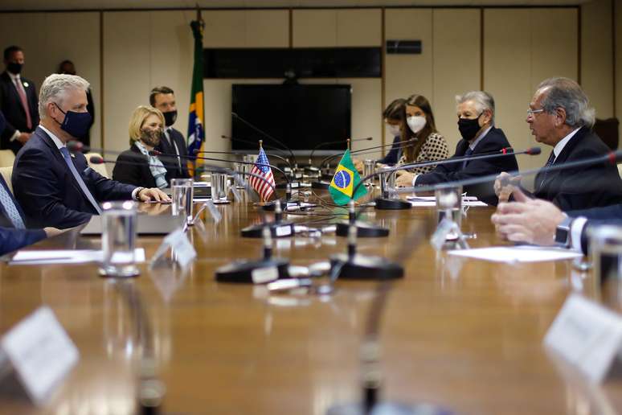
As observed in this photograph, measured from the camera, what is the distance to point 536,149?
2307mm

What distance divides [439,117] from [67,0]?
4.86 metres

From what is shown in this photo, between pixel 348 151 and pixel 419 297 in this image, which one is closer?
pixel 419 297

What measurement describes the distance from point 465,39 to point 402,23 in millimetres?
842

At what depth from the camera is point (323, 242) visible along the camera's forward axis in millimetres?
2068

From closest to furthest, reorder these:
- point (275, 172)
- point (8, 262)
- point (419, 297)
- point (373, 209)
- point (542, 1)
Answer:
point (419, 297), point (8, 262), point (373, 209), point (275, 172), point (542, 1)

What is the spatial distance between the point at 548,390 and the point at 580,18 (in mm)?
9804

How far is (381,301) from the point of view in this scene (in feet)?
3.58

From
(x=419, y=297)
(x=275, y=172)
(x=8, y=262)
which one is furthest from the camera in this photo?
(x=275, y=172)

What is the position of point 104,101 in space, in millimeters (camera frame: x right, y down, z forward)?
(-2703, -1386, 9977)

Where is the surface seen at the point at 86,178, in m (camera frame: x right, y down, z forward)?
(-1.13, -0.14, 3.84)

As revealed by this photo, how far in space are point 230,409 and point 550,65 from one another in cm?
981

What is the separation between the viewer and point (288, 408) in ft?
2.55

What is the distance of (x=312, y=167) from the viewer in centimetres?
694

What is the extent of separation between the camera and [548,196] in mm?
3014

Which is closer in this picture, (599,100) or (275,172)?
(275,172)

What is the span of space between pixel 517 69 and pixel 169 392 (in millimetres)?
9624

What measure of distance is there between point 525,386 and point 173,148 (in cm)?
559

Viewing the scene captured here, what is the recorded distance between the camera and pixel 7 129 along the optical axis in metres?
7.61

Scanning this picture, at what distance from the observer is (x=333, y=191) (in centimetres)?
342

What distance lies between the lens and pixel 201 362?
930 millimetres

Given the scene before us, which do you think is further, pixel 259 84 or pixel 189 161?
pixel 259 84

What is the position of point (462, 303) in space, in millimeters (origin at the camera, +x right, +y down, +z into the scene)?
(255, 162, 1282)
